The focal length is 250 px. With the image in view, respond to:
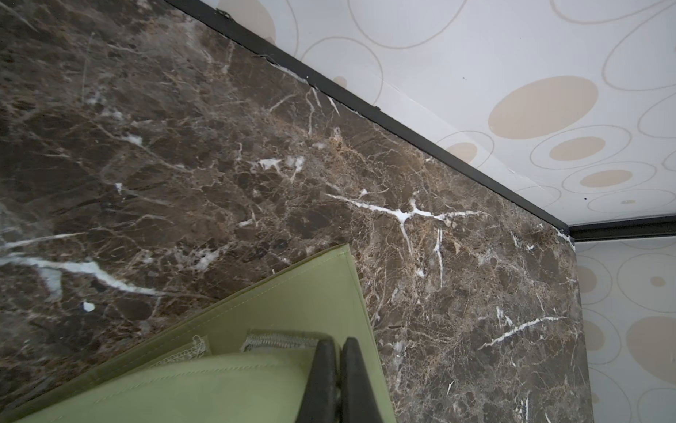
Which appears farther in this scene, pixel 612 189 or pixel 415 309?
pixel 612 189

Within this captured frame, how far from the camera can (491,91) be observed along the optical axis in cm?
29.3

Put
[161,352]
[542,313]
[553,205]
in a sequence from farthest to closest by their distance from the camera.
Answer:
[553,205] > [542,313] > [161,352]

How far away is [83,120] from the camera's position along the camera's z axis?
0.533ft

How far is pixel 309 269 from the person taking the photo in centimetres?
22.1

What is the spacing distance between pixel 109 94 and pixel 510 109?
405mm

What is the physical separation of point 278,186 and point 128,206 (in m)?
0.11

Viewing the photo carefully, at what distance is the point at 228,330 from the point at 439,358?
0.776 ft

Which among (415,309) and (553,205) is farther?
(553,205)

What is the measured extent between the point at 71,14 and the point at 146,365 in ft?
0.75

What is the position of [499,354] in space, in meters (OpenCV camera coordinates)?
(0.225, 0.186, 0.341)

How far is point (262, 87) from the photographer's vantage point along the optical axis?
0.23m

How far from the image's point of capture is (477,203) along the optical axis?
376mm

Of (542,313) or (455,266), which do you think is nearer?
(455,266)

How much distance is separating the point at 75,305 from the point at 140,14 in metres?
0.20

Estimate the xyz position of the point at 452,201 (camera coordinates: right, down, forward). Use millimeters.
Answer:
(161, -13, 346)

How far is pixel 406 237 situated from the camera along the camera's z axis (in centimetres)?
29.1

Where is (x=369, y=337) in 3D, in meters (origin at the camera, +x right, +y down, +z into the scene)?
(0.031, 0.116, 0.241)

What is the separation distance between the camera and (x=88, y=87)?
166 mm

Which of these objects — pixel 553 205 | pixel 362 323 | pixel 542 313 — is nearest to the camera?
pixel 362 323

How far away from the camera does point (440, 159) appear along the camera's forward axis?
358mm

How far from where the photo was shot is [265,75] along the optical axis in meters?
0.23

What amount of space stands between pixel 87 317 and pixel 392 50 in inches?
12.86
